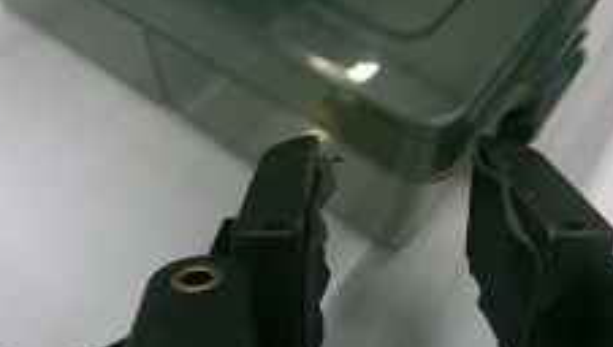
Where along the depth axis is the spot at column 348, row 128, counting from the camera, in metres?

About 0.095 m

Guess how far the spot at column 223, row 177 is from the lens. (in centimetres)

About 13.4 cm

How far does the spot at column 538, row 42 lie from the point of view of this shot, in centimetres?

About 10.2 cm

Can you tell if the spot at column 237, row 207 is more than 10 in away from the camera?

No

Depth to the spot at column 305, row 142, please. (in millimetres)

About 95 mm

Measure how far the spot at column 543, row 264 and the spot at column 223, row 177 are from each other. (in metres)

About 0.079 m

